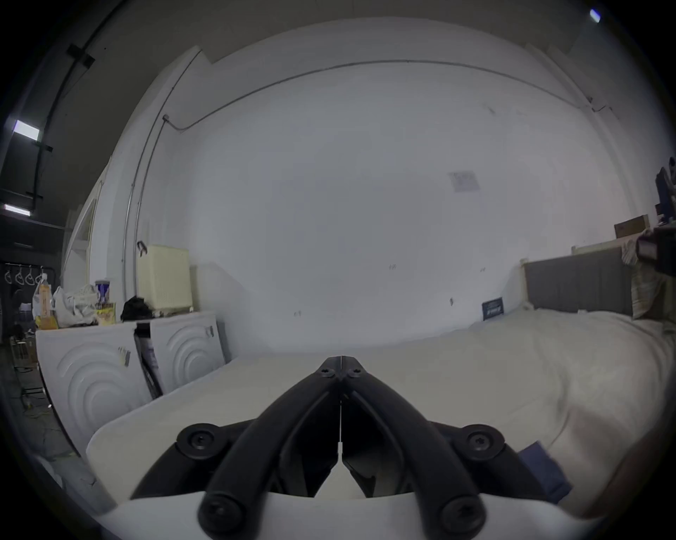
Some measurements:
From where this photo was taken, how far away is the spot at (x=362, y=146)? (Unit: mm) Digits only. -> 1278
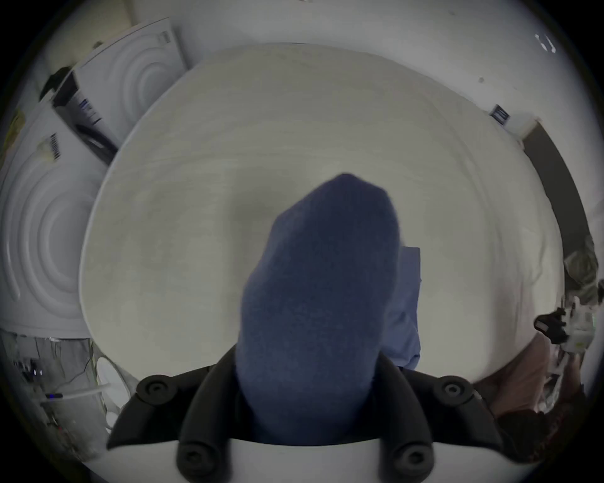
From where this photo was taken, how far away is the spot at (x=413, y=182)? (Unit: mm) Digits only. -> 239
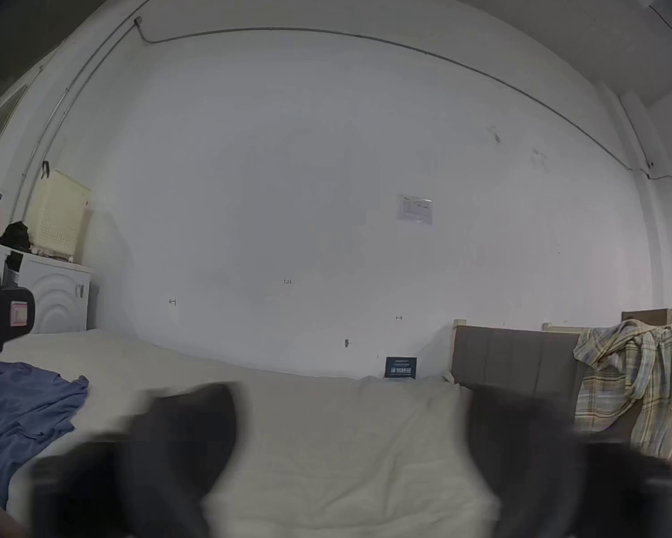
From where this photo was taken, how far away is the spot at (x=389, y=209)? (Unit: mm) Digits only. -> 1420
